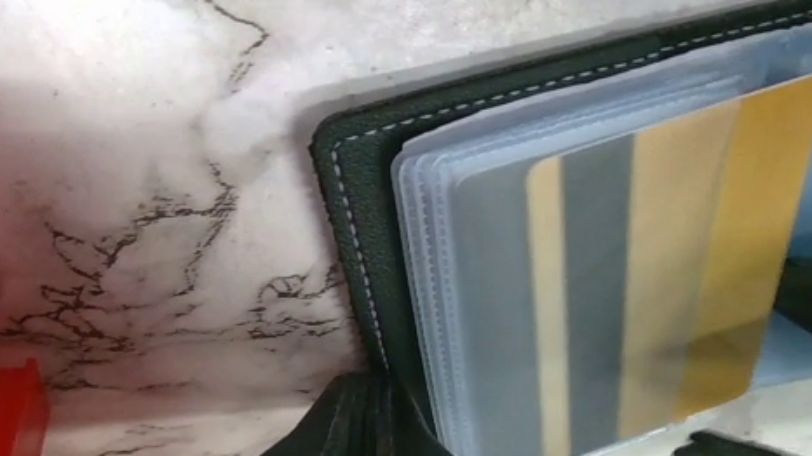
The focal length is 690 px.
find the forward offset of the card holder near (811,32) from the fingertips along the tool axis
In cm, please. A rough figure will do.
3 cm
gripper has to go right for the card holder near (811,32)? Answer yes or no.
yes
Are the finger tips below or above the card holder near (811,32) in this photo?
below
